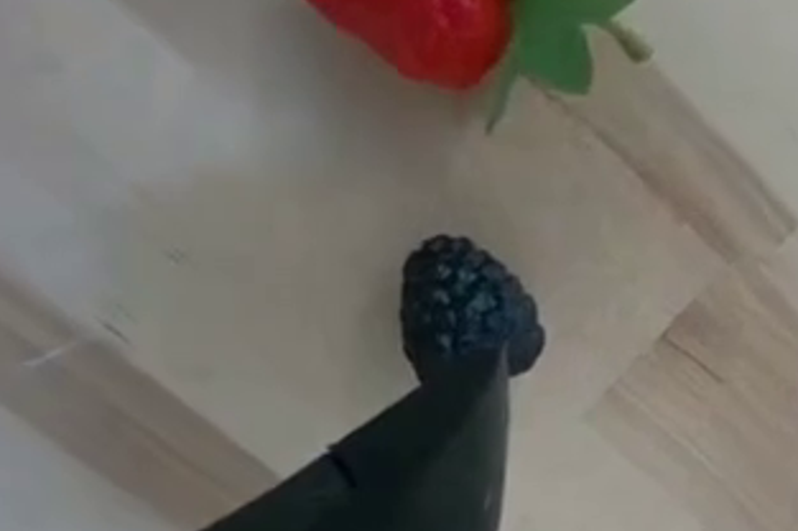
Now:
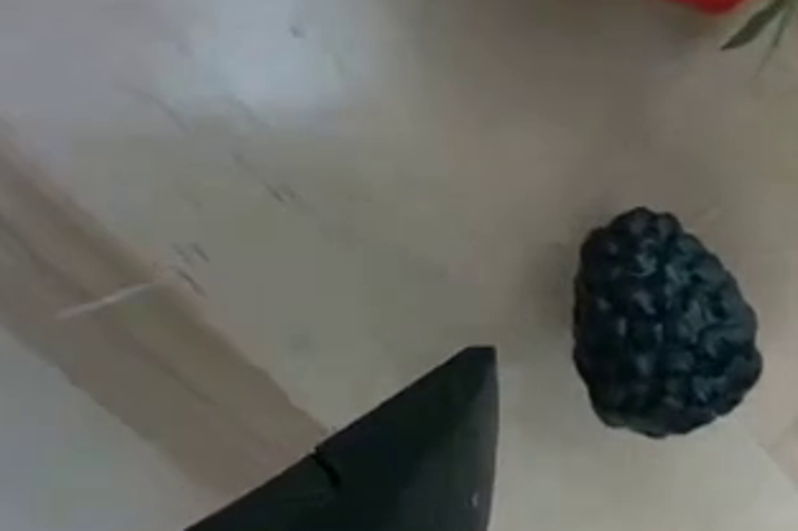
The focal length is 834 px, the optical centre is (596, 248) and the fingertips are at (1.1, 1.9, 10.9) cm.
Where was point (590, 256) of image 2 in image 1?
[408, 273]
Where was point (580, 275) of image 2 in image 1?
[404, 289]
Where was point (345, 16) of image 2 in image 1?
[212, 125]
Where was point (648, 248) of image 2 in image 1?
[445, 261]
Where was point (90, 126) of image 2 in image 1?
[31, 222]
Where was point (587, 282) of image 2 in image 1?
[407, 292]
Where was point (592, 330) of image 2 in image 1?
[411, 324]
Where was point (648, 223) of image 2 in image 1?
[445, 244]
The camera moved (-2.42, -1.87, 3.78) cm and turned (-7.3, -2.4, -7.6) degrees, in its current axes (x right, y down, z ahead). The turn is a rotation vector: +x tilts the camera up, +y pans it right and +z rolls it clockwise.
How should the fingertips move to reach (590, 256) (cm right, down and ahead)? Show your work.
In image 1: (408, 273)
Lens distortion: small
With the camera's turn undone = (408, 273) rotated by (7.3, 2.4, 7.6) degrees = (449, 144)
Shift in x = 449 − 590 = -141 px
Pixels from centre = 449 − 596 = -147 px
Depth = (focal length × move right − pixels from centre × move ahead) / shift = (834 × (-2.42) − (-147) × 3.78) / (-141) = (-2018.28 − (-555.66)) / (-141) = -1462.62 / (-141) = 10.4 cm
Right of the camera = (x − centre x) × depth / focal length = (590 − 596) × 10.4 / 834 = -0.1 cm
Down from the camera = (y − centre y) × depth / focal length = (256 − 248) × 10.4 / 834 = 0.1 cm
Offset = (right, down, depth) − fingertips = (-0.1, 0.1, 10.4) − (1.1, 1.9, 10.9) = (-1.2, -1.8, -0.5) cm
If I closed now, would that point be between the fingertips? no
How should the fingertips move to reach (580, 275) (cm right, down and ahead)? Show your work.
In image 1: (404, 289)
Lens distortion: small
With the camera's turn undone = (404, 289) rotated by (7.3, 2.4, 7.6) degrees = (443, 160)
Shift in x = 443 − 580 = -137 px
Pixels from centre = 443 − 596 = -153 px
Depth = (focal length × move right − pixels from centre × move ahead) / shift = (834 × (-2.42) − (-153) × 3.78) / (-137) = (-2018.28 − (-578.34)) / (-137) = -1439.94 / (-137) = 10.5 cm
Right of the camera = (x − centre x) × depth / focal length = (580 − 596) × 10.5 / 834 = -0.2 cm
Down from the camera = (y − centre y) × depth / focal length = (275 − 248) × 10.5 / 834 = 0.3 cm
Offset = (right, down, depth) − fingertips = (-0.2, 0.3, 10.5) − (1.1, 1.9, 10.9) = (-1.3, -1.6, -0.4) cm
If I closed now, would that point be between the fingertips? maybe
